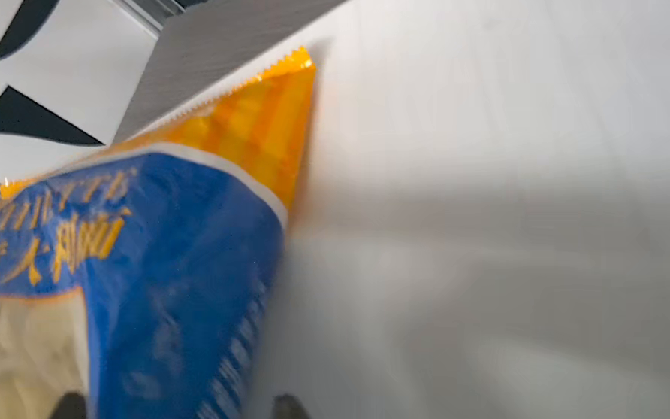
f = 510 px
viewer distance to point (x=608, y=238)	12.2 cm.
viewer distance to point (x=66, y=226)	12.3 cm.
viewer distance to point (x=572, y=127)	13.3 cm.
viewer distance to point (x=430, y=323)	13.4 cm.
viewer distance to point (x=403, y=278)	14.2 cm.
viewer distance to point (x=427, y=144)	15.2 cm.
